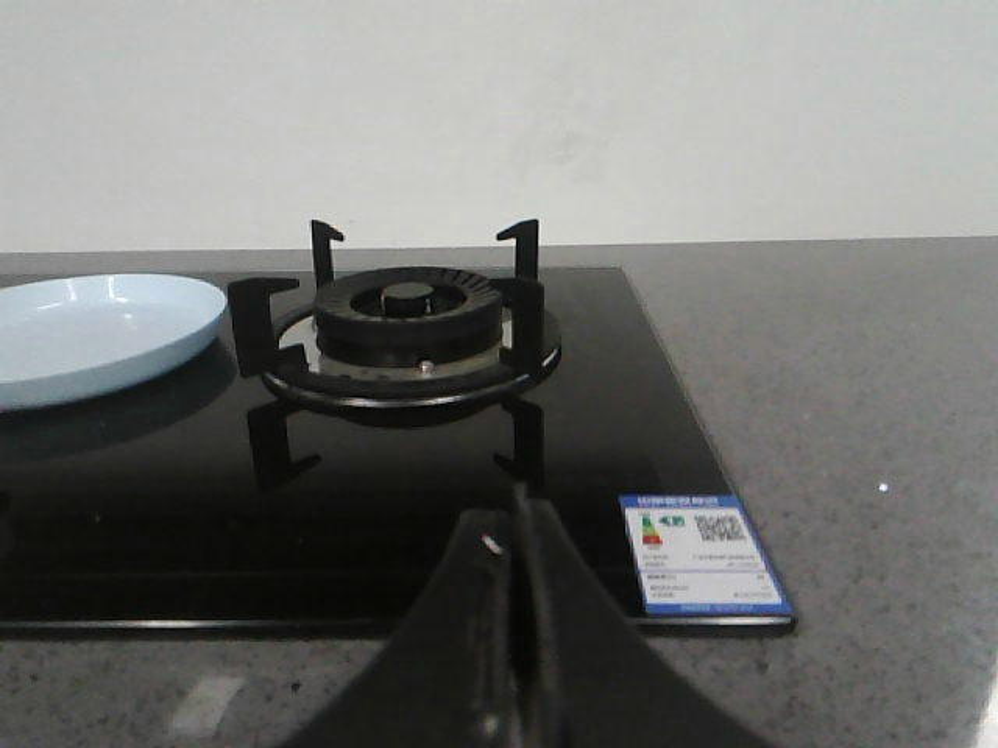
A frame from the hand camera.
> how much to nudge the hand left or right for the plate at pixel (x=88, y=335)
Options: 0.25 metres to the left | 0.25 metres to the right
0.25 metres to the left
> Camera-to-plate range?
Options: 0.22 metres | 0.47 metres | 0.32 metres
0.47 metres
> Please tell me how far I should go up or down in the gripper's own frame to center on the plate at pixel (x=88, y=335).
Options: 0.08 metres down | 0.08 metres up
0.08 metres down
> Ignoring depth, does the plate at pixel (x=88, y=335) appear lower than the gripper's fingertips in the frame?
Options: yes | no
no
